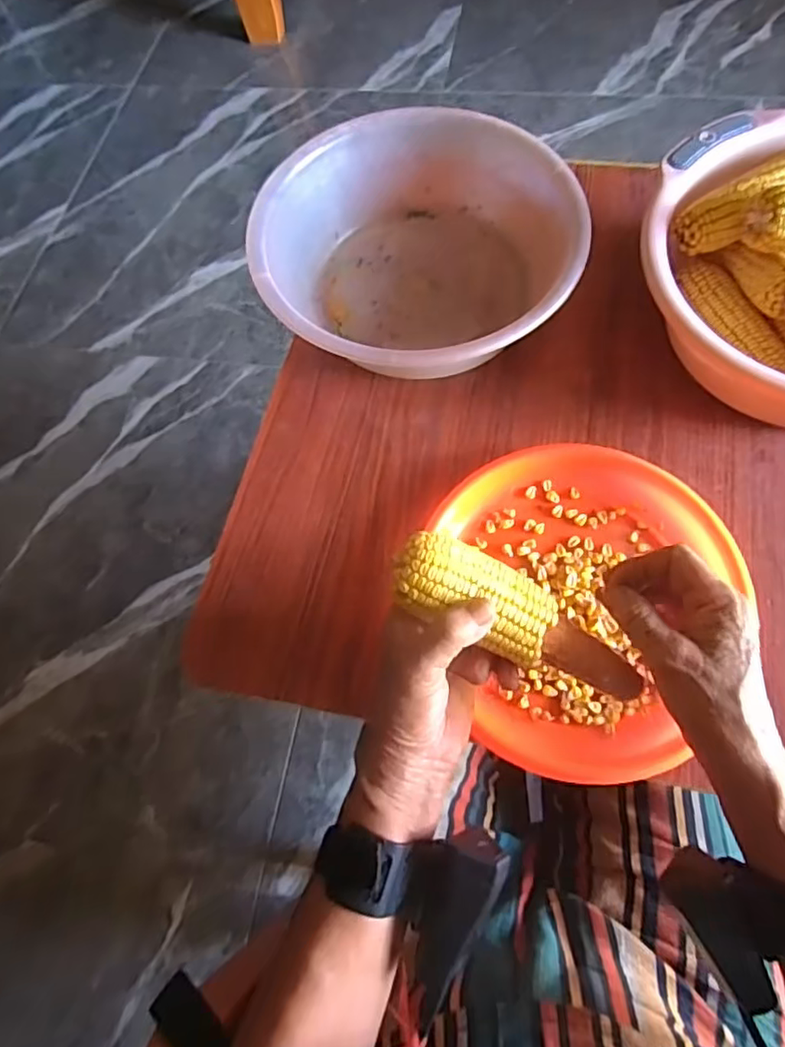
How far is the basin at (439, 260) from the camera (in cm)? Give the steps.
Edge pixels: (244, 243), (591, 243)
True span ≈ 31.7 cm
Apparent span = 591 - 244 = 347 px
Focal length ≈ 610 px
Distance from the camera = focal length * true span / apparent span = 610 * 31.7 / 347 = 55.7 cm
